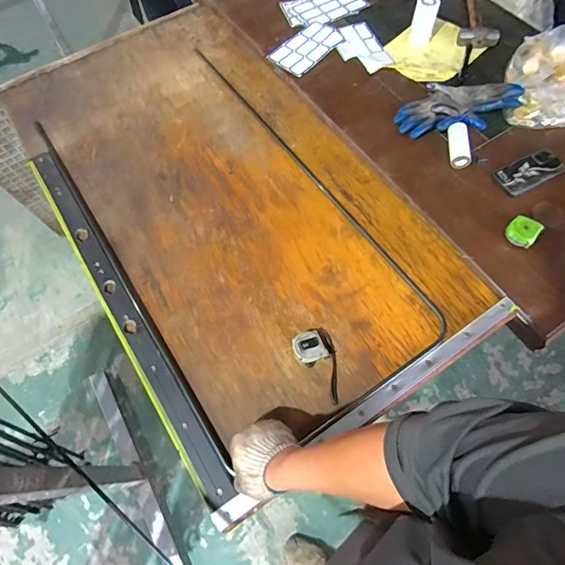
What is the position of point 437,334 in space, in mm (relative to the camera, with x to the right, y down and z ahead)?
(289, 97, 751)

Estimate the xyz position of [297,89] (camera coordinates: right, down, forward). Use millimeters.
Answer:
(38, -497, 1038)

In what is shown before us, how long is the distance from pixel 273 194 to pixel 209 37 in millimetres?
570

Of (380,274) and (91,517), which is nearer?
(380,274)

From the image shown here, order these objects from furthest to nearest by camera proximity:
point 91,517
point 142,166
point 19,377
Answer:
point 19,377, point 91,517, point 142,166

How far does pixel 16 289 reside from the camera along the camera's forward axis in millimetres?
1649

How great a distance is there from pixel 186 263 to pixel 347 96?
0.598 metres

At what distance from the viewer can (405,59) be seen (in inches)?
41.93

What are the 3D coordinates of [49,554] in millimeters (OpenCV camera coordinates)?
(-734, 857, 1267)

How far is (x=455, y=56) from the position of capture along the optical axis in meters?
1.079

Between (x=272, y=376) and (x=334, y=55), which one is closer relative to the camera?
(x=272, y=376)

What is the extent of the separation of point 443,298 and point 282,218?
1.203ft

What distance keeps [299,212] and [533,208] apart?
0.490 metres

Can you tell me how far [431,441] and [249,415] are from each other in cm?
39.7

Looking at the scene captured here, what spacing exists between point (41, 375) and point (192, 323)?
1.065 m

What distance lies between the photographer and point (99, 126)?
100.8cm

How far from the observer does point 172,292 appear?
0.806 m

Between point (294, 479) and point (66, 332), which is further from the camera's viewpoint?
point (66, 332)

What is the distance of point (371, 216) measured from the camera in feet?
2.835

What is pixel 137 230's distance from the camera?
34.27 inches

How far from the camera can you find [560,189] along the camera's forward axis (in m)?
0.856

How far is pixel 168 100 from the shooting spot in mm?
1030

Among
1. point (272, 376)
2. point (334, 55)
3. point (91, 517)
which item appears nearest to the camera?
point (272, 376)
